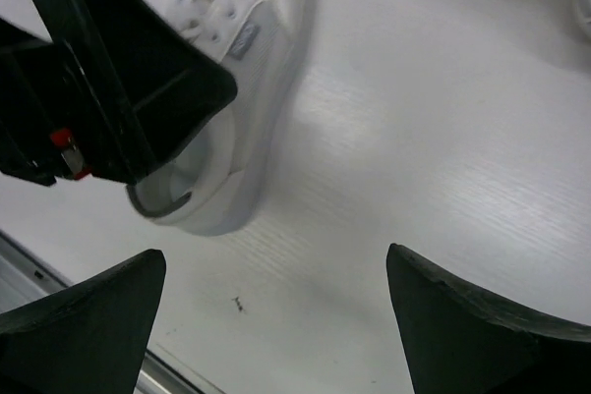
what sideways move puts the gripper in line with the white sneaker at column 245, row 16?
Left: 2.1 cm.
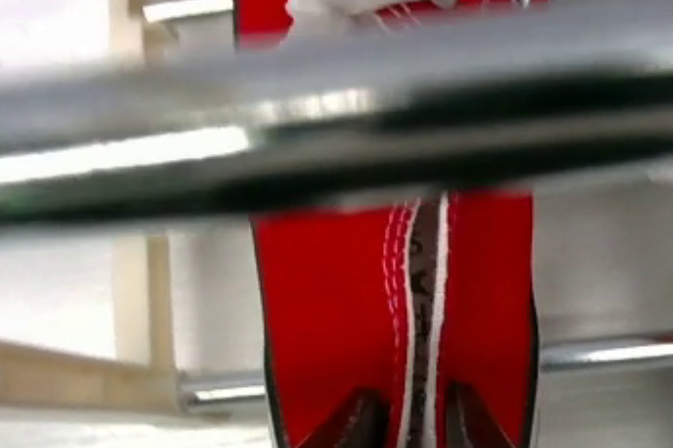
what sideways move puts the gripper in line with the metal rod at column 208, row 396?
Left: 5.6 cm.
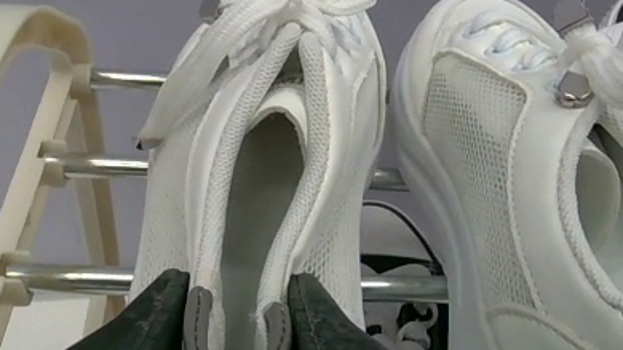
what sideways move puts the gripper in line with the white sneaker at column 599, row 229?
Right: 10.2 cm.
